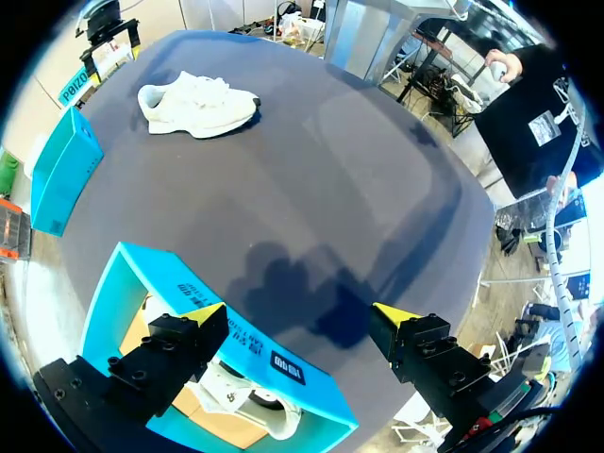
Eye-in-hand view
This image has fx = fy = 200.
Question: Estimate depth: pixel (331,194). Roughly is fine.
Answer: I'd estimate 35 cm.

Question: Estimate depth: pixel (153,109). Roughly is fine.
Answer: I'd estimate 28 cm.

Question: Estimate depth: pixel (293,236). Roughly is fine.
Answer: I'd estimate 33 cm.

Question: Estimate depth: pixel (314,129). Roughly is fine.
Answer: I'd estimate 38 cm.

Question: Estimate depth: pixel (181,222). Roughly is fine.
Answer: I'd estimate 32 cm.

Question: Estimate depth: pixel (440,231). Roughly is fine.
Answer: I'd estimate 37 cm.

